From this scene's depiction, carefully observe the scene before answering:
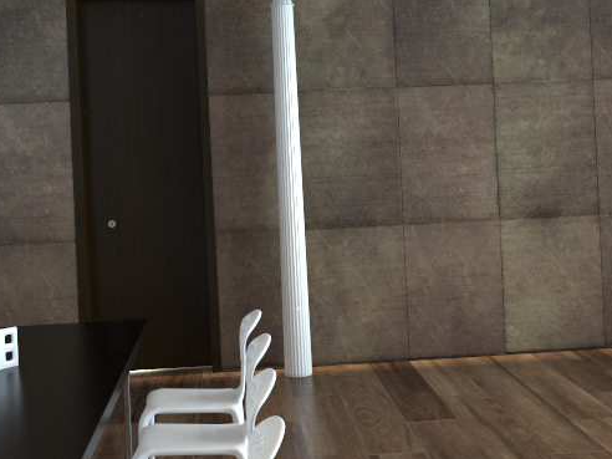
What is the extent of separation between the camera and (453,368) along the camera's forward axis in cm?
782

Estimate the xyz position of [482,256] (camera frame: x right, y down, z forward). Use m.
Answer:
(1.30, 0.20, 8.15)

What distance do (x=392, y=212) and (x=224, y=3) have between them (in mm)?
1949

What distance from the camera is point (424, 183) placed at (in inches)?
318

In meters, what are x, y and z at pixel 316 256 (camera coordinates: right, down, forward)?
(0.08, 0.20, 8.07)

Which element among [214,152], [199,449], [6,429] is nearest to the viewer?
[6,429]

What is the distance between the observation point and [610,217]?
26.9 feet

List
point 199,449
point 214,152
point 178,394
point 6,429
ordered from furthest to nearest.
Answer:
1. point 214,152
2. point 178,394
3. point 199,449
4. point 6,429

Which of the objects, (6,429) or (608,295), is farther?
(608,295)

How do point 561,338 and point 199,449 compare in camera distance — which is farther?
point 561,338

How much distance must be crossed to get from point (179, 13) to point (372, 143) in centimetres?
173

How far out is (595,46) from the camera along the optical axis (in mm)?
8093

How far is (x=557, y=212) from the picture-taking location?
8.16 m

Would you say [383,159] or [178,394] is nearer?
[178,394]

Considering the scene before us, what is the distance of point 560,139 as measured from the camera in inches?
320

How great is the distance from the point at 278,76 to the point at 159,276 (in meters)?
1.76

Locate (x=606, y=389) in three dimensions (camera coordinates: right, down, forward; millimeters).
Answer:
(1876, 997, 6968)

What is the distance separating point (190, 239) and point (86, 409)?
4.36m

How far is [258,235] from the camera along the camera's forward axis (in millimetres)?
8023

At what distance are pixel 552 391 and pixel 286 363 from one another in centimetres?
188

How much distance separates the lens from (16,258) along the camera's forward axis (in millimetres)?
7915

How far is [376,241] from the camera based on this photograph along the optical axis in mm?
8085

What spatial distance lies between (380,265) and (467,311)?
2.40 feet
